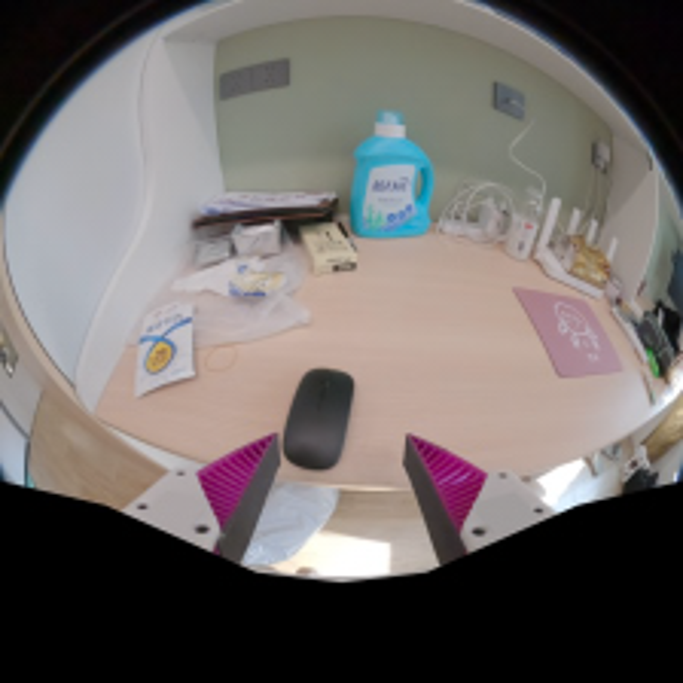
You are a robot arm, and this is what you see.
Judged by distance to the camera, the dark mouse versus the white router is closer.
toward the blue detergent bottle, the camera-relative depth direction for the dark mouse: farther
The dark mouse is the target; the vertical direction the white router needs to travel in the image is down.
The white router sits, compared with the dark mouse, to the right in the photo.
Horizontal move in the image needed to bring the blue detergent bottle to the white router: right.
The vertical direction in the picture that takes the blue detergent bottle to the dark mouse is down.
